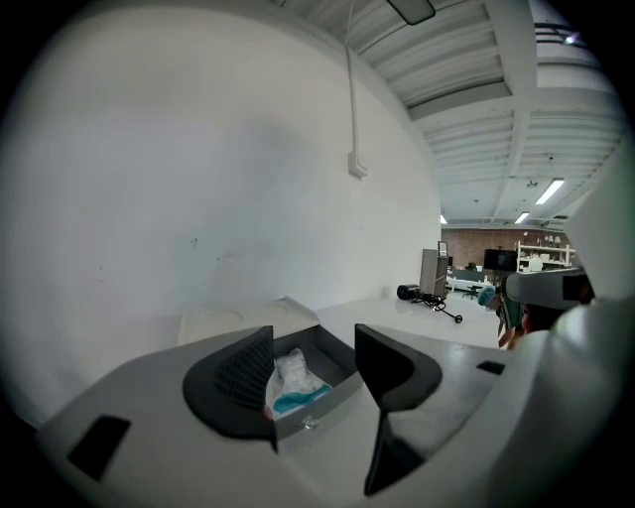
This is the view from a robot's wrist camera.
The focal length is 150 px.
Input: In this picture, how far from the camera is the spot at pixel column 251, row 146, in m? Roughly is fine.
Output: 0.34 m.
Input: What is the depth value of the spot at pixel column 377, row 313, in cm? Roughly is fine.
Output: 50 cm.
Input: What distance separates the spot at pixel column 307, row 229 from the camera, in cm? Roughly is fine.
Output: 47 cm.
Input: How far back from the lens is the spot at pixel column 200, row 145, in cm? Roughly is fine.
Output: 27 cm.
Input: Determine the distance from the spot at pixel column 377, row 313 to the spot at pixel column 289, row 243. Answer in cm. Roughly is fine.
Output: 39 cm.
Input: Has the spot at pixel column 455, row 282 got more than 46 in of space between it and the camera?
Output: Yes.
